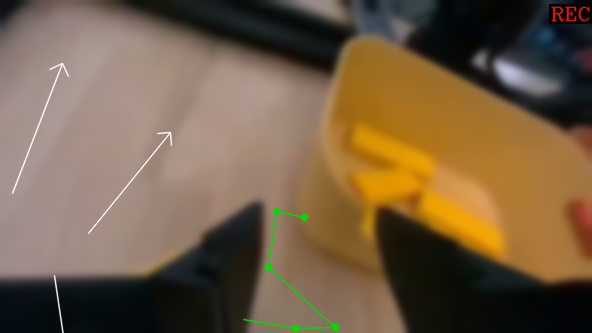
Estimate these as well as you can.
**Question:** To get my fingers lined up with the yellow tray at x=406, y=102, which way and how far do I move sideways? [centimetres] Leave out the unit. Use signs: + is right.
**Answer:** 8.3

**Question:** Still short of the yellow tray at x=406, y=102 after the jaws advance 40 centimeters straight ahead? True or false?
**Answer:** False.

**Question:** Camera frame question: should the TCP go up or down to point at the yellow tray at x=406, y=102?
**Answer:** up

